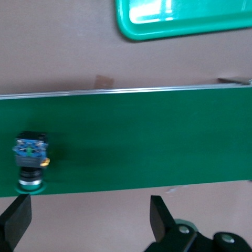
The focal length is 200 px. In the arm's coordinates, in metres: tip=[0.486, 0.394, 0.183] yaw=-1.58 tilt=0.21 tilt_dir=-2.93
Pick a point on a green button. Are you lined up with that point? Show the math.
Green button: pixel (31, 157)
Where the gripper would land: (92, 142)
Offset right in the picture ≈ -0.074 m
Offset up in the picture ≈ -0.003 m
Picture right, in the arm's axes = (cos(yaw), sin(yaw)) = (cos(-1.58), sin(-1.58)) = (-0.009, -1.000)
Picture up, in the arm's axes = (-sin(yaw), cos(yaw)) = (1.000, -0.009)
Move = offset right × picture right + offset up × picture up = -0.074 × (-0.009, -1.000) + (-0.003) × (1.000, -0.009) = (-0.002, 0.074) m
New position = tip + move = (0.486, 0.394) + (-0.002, 0.074) = (0.484, 0.468) m
Length of the move = √((-0.002)² + 0.074²) = 0.074 m
Lined up (within 0.02 m)? 0.074 ≥ 0.02, so no
